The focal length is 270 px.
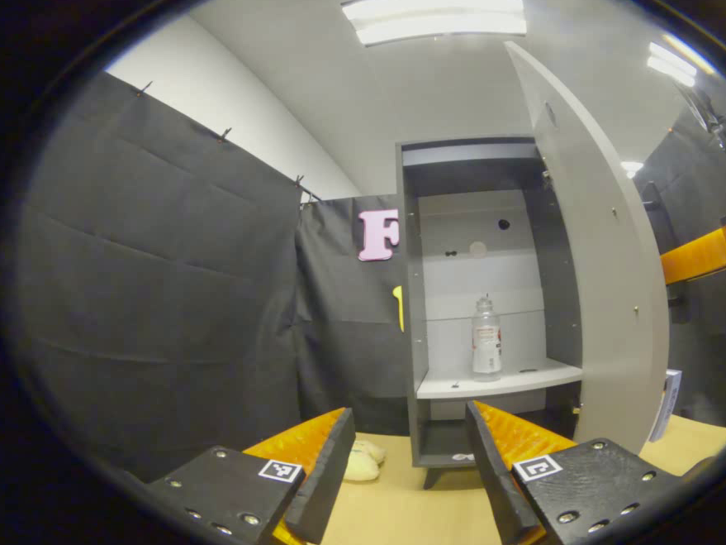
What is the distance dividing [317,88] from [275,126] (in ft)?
1.926

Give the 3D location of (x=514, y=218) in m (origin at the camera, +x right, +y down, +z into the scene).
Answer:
(0.503, -0.207, 0.762)

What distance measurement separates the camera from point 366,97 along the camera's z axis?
6.734 ft

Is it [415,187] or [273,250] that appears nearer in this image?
[415,187]

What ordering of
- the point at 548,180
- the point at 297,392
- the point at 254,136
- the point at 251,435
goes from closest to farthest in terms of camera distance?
the point at 548,180 < the point at 251,435 < the point at 297,392 < the point at 254,136

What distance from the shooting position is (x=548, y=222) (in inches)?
22.67

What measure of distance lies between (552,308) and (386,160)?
127.75 inches

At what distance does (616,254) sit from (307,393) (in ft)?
4.668

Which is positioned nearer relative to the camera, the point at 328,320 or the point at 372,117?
the point at 328,320

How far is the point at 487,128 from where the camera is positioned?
2.306 m

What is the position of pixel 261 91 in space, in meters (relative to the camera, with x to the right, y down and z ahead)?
(-1.041, -1.883, 1.787)

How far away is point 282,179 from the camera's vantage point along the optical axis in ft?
5.053

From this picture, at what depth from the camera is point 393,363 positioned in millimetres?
1210

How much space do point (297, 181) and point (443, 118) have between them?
1.802 metres

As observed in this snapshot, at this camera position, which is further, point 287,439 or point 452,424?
point 452,424

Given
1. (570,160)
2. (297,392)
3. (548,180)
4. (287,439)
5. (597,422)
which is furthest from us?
(297,392)

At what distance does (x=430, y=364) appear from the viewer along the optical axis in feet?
2.515

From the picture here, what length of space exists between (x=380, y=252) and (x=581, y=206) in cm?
119.5

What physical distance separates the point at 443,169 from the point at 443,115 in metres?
2.276

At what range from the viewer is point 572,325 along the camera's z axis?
455 mm

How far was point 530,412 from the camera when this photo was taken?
1.924 ft

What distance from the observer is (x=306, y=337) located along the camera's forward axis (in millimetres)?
1375

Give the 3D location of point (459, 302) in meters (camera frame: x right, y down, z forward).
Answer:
(0.297, 0.106, 0.772)
